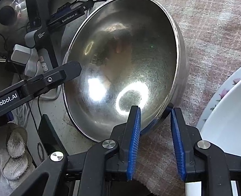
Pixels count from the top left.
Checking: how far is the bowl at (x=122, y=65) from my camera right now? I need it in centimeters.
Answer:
18.5 cm
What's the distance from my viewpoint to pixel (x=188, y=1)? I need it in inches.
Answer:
6.7 in
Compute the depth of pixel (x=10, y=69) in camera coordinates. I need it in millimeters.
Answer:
428 mm
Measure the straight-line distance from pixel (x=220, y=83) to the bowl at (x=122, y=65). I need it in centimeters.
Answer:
10.6 cm
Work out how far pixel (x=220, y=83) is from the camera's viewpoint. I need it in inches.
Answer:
5.8 in
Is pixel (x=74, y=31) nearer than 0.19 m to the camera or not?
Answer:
no
